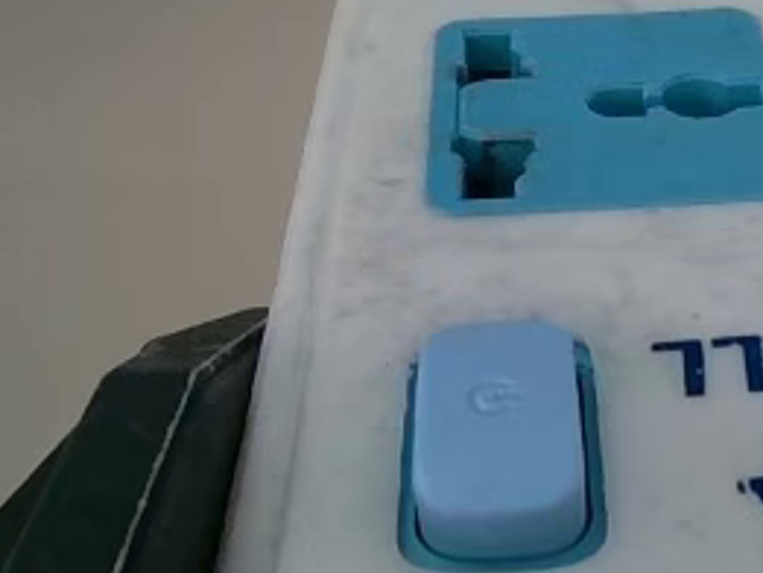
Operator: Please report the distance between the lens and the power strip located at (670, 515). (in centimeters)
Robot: 7.0 cm
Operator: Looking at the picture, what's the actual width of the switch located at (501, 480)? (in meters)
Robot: 0.010 m
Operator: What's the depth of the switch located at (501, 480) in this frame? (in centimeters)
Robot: 6.9 cm
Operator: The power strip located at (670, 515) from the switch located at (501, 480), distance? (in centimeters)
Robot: 1.1 cm
